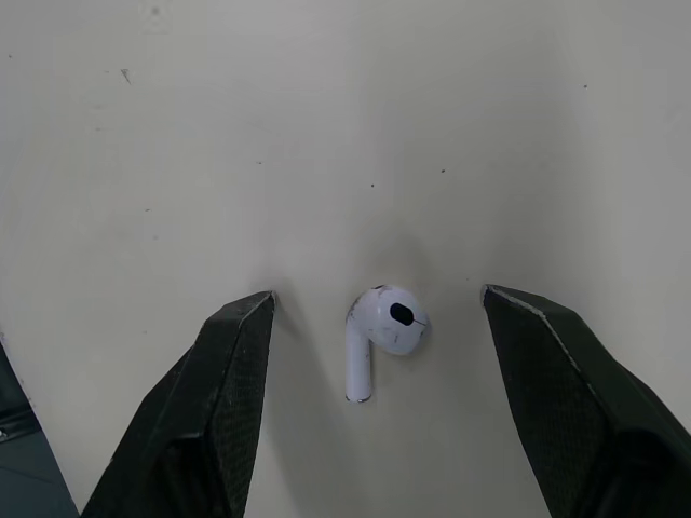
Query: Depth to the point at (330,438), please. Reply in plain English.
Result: I'd estimate 11.3 centimetres.
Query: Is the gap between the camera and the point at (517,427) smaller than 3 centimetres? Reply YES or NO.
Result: NO
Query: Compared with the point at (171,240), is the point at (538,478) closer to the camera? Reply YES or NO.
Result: YES
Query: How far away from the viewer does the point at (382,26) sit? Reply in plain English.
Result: 9.4 centimetres or so.
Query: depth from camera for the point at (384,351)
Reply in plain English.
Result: It's roughly 10.7 centimetres from the lens.
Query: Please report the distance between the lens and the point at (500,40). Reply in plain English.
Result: Estimated at 9.5 centimetres.
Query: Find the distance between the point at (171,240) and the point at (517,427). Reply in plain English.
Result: 8.9 centimetres or so.
